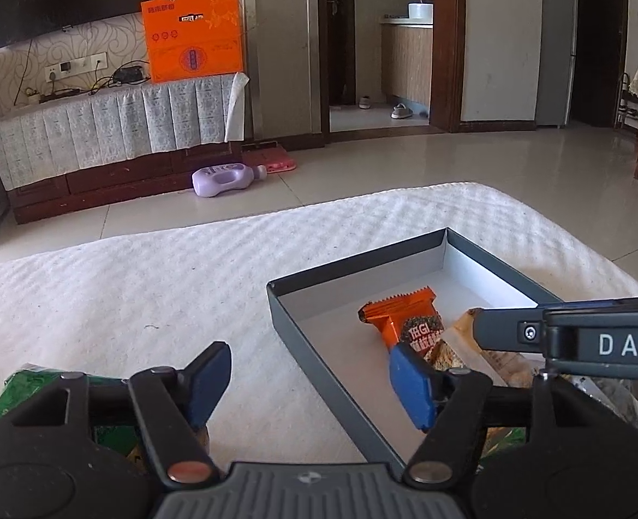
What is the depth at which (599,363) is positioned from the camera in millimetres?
96

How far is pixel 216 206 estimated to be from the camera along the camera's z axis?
1.614 m

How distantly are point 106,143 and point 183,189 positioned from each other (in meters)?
0.417

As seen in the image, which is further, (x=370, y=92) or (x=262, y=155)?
(x=370, y=92)

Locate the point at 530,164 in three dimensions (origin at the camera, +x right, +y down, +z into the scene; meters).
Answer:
(1.231, -0.546, 2.106)

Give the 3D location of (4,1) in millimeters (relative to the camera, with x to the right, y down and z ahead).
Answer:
(-1527, -1253, 1219)

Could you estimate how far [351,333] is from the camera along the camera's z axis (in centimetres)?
29.3

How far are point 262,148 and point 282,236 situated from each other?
1762mm

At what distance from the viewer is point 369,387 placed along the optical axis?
251 mm

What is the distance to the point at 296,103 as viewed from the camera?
7.000ft

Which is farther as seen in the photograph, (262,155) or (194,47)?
(262,155)

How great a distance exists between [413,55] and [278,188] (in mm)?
1996

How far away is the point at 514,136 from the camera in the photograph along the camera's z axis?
2.632 m

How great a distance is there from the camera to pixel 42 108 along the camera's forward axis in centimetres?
140.1

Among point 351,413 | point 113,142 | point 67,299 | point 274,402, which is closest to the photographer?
point 351,413

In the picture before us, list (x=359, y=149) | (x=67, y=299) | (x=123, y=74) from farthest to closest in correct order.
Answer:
(x=359, y=149), (x=123, y=74), (x=67, y=299)

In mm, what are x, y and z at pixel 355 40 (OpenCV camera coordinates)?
(329, -1923, 3226)

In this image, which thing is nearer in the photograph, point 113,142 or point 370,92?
point 113,142

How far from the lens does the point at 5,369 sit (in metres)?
0.252

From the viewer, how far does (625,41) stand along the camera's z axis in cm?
283.8

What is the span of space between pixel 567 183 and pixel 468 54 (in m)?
1.126

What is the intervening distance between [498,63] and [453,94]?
46.6cm

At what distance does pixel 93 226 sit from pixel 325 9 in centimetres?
160.9
